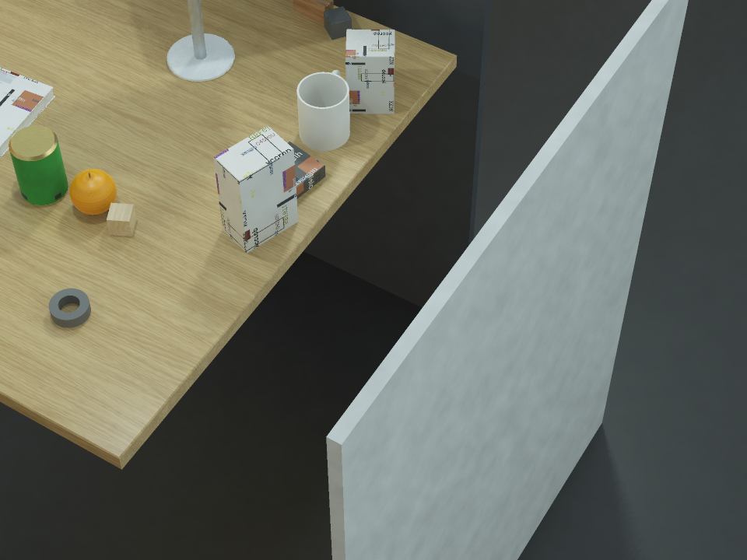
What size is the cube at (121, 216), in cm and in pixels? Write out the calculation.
Physical span: about 4.9 cm
Opposite edges: (120, 235), (122, 203)
Span in the image = sqrt((122 - 120)^2 + (235 - 203)^2) = 32 px
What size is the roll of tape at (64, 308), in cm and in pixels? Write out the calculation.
Physical span: about 5.8 cm
Opposite edges: (50, 312), (89, 303)
Span in the image = sqrt((89 - 50)^2 + (312 - 303)^2) = 40 px
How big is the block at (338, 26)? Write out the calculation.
Physical span: about 5.0 cm
Opposite edges: (333, 8), (342, 37)
Span in the image = sqrt((342 - 333)^2 + (37 - 8)^2) = 30 px
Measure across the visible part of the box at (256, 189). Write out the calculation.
Physical span: about 11.6 cm
Opposite edges: (218, 194), (295, 185)
Span in the image = sqrt((295 - 218)^2 + (194 - 185)^2) = 78 px
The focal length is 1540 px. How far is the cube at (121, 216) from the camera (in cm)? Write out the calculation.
Depth = focal length * physical span / span in the image = 1540 * 4.9 / 32 = 235.8 cm
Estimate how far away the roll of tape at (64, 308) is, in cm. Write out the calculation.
Depth = focal length * physical span / span in the image = 1540 * 5.8 / 40 = 223.3 cm
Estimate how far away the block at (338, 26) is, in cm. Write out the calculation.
Depth = focal length * physical span / span in the image = 1540 * 5.0 / 30 = 256.7 cm
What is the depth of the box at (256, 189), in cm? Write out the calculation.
Depth = focal length * physical span / span in the image = 1540 * 11.6 / 78 = 229.0 cm
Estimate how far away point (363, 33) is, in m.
2.458
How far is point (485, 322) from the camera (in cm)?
202.5
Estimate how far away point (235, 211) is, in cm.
228.5
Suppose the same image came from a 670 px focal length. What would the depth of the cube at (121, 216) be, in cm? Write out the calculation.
Depth = focal length * physical span / span in the image = 670 * 4.9 / 32 = 102.6 cm
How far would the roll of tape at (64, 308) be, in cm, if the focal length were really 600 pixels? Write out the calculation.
Depth = focal length * physical span / span in the image = 600 * 5.8 / 40 = 87.0 cm
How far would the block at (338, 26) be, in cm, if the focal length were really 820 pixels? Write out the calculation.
Depth = focal length * physical span / span in the image = 820 * 5.0 / 30 = 136.7 cm
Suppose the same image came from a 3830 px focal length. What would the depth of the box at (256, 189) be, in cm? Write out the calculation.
Depth = focal length * physical span / span in the image = 3830 * 11.6 / 78 = 569.6 cm
